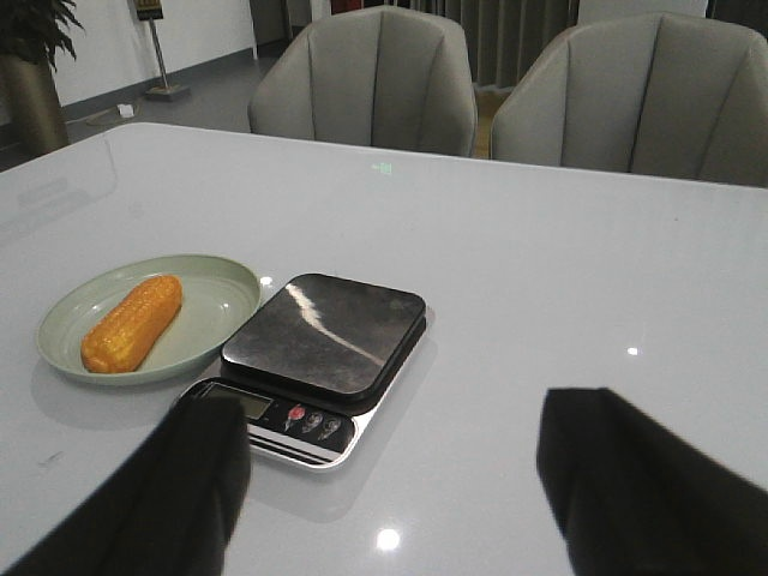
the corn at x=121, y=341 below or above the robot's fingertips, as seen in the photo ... above
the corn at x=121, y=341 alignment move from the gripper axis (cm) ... left 21.8, down 15.3
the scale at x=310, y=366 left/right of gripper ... left
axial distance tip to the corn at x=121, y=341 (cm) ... 33.9
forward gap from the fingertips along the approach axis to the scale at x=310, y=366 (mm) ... 299
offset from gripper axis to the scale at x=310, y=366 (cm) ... left 5.9, down 15.3
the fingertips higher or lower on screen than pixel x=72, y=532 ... higher
